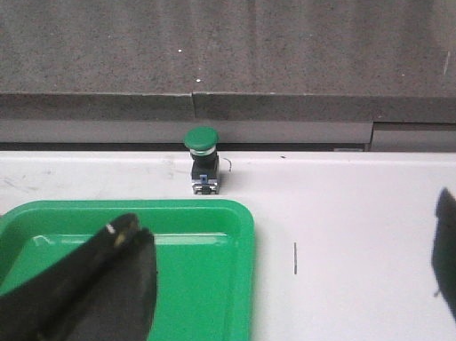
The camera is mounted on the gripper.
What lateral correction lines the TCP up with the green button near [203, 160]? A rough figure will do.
Left: 0.09 meters.

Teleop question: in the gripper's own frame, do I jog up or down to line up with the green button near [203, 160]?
Down.

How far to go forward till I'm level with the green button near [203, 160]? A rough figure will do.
0.35 meters.

